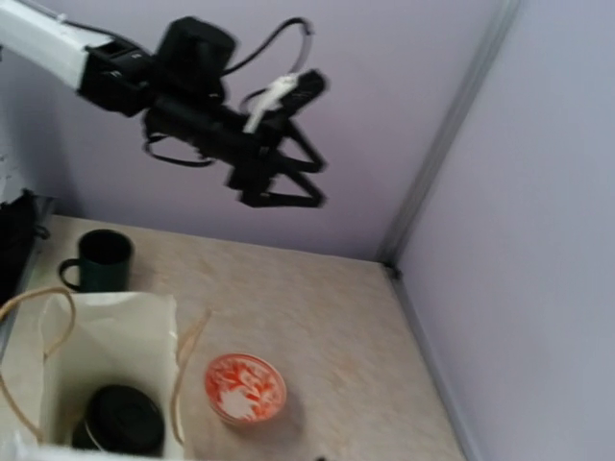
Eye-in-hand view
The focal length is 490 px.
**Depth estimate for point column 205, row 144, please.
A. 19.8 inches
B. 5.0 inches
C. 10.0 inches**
A. 19.8 inches

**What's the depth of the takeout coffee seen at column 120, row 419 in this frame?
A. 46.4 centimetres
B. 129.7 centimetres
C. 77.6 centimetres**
A. 46.4 centimetres

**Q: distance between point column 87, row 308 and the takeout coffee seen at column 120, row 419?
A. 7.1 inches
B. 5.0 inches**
B. 5.0 inches

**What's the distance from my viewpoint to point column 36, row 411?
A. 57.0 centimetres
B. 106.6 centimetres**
A. 57.0 centimetres

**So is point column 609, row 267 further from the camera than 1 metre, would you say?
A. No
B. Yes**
A. No

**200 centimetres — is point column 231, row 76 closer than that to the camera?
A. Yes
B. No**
A. Yes

